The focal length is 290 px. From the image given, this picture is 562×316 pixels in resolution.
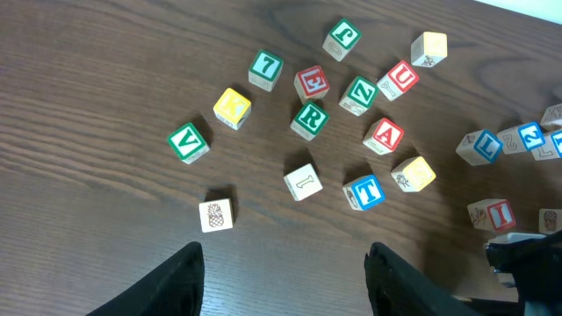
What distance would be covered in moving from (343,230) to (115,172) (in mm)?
263

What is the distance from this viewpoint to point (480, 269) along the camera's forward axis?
0.343 metres

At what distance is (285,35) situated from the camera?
0.355 meters

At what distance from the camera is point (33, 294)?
0.935 ft

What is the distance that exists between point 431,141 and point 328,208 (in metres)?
0.158

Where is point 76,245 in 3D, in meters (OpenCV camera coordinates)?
(-0.216, 0.091, 0.295)

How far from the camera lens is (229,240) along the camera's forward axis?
314 mm

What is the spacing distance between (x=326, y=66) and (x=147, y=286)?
0.335 meters

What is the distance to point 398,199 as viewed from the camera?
0.342 meters

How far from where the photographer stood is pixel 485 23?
1.285 ft

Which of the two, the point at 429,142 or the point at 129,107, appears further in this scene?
the point at 429,142

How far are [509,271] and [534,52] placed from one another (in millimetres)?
337

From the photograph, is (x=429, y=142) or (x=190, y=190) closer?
(x=190, y=190)

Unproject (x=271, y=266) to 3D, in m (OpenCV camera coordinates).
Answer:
(-0.012, 0.119, 0.315)

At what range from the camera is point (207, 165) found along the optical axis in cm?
32.2

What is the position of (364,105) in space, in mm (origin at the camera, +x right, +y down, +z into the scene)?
(92, -59, 321)

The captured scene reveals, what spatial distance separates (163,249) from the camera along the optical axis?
0.999 feet

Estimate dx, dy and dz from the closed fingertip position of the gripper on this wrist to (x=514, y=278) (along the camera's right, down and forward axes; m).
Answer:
(0.184, 0.062, 0.129)

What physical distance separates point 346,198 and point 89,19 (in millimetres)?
367

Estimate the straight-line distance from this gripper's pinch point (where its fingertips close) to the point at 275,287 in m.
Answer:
0.243

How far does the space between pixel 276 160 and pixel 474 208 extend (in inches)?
9.66

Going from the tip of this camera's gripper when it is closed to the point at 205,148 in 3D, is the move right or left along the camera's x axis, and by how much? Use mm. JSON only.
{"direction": "left", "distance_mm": 82}

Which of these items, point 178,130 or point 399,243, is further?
point 399,243

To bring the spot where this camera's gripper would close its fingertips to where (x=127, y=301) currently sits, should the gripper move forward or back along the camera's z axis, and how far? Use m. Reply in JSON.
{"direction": "back", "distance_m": 0.037}

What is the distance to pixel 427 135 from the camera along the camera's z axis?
0.358 meters
